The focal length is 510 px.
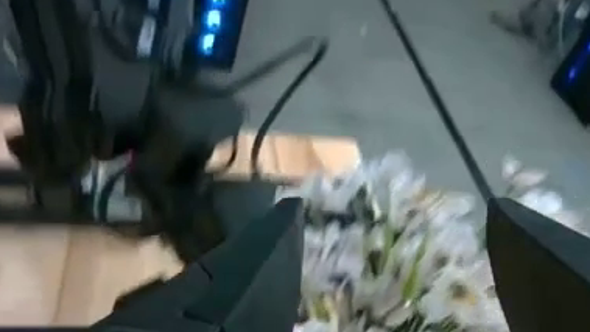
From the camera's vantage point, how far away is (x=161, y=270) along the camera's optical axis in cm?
58.9

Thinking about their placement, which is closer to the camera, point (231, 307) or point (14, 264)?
point (231, 307)

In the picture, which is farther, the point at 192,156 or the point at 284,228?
the point at 192,156

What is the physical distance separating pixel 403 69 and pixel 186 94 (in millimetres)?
2572

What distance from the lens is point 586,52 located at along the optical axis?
116.83 inches

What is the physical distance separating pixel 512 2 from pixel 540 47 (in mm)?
714

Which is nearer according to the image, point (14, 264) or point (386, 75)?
point (14, 264)

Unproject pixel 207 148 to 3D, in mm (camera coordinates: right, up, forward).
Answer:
(-61, 13, 377)

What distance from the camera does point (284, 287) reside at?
0.285ft

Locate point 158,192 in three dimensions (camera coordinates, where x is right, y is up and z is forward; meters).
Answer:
(-0.106, -0.020, 0.418)

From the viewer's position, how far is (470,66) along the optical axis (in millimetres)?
3062

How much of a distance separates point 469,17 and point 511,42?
368mm

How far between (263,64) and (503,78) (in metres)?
1.60

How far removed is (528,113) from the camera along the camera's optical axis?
284.7cm

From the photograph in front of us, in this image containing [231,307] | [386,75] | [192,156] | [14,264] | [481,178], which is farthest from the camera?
[386,75]

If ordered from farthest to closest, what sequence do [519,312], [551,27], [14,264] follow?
[551,27], [14,264], [519,312]

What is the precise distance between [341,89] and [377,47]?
57.3 centimetres

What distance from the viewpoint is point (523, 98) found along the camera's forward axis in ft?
9.69

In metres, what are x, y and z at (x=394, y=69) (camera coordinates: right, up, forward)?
(0.566, 0.545, 2.783)

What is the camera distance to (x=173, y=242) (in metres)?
0.41

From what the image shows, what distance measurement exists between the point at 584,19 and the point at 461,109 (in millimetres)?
1556

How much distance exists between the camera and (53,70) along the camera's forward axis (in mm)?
439

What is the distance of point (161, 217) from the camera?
41.6 cm
